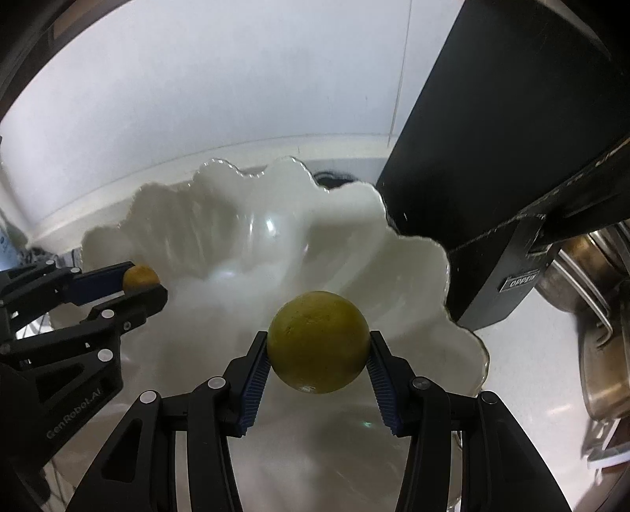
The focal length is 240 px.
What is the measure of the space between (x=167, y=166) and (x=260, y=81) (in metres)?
0.13

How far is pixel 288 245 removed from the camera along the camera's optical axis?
0.18 m

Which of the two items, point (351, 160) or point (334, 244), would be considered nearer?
point (334, 244)

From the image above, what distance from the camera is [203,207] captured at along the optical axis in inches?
6.99

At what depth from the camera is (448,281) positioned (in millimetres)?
120

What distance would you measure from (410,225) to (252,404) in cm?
16.1

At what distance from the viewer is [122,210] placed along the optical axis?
0.21 meters

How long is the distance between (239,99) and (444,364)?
0.816 feet

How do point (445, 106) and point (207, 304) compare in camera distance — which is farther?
point (207, 304)

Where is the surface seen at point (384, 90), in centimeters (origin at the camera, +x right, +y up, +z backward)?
(6.3, 17.2, -17.8)

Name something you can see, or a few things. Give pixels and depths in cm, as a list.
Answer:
- black knife block [492, 158]: 8.2 cm
- larger green-yellow fruit [319, 342]: 9.2 cm

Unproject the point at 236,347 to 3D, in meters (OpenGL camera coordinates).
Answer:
(-0.058, -0.053, -0.157)

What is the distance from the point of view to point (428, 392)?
0.07 m

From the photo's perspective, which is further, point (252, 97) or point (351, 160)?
point (351, 160)

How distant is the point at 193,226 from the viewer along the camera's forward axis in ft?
0.59

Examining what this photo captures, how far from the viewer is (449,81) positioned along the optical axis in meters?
0.09

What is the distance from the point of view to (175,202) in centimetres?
16.9

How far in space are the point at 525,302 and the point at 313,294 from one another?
233 mm
